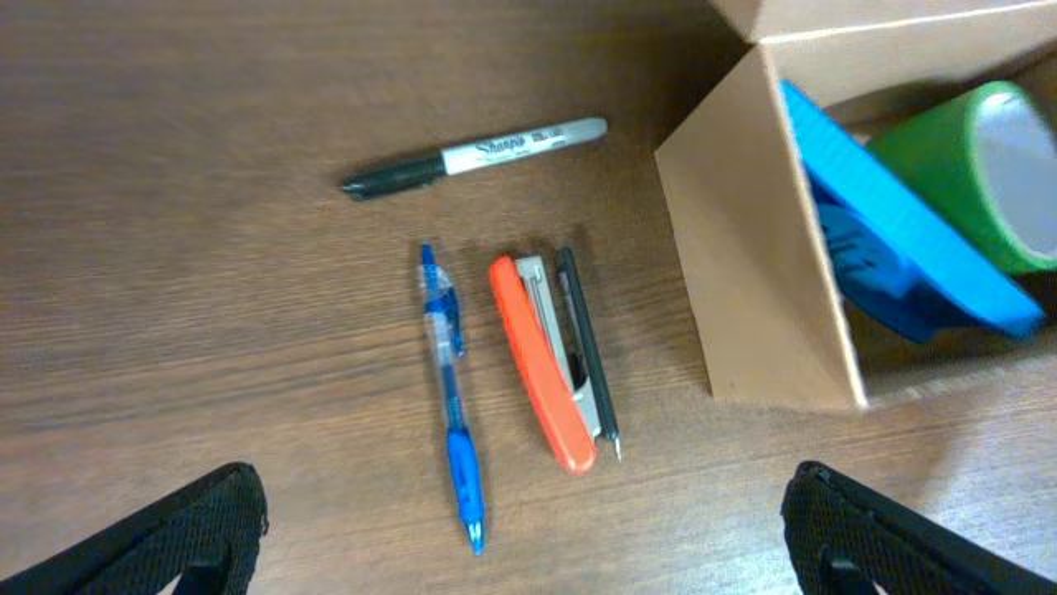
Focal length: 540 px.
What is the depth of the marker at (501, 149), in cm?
27.0
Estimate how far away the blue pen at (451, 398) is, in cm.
25.3
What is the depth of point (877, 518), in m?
0.072
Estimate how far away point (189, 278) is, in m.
0.251
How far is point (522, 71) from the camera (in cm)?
28.6
